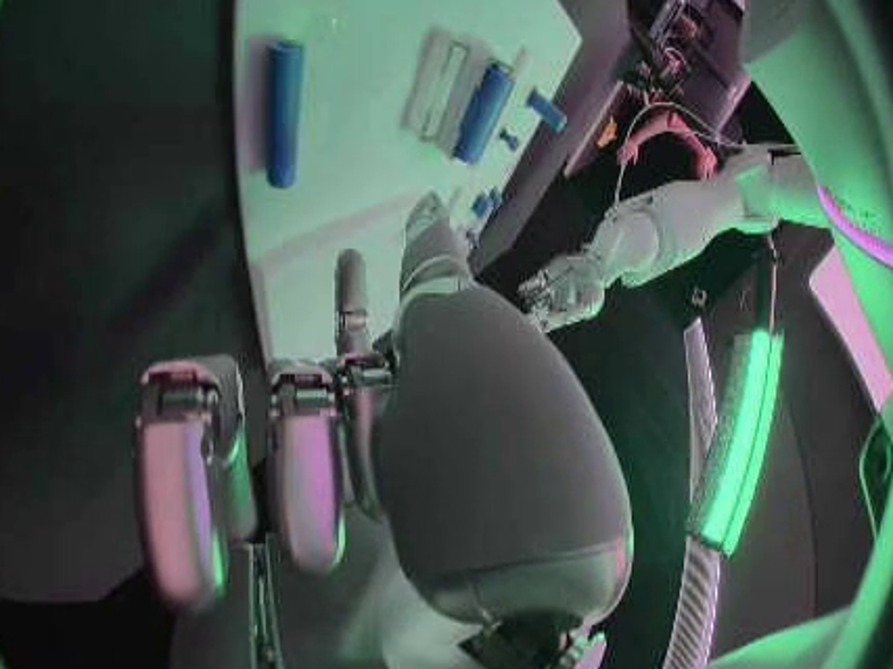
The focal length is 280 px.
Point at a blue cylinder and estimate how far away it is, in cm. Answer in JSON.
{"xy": [285, 59], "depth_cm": 7.6}
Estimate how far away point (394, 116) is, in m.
0.153
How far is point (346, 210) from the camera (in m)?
0.179
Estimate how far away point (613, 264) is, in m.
0.358
